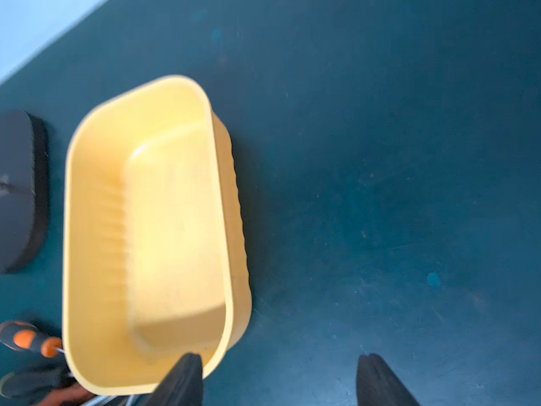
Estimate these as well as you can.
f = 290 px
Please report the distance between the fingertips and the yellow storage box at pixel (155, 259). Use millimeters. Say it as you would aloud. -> two hundred forty-nine millimetres
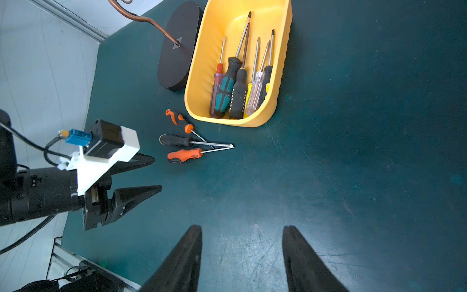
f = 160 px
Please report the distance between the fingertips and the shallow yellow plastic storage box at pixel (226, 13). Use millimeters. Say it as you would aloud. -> three hundred eighty-four millimetres
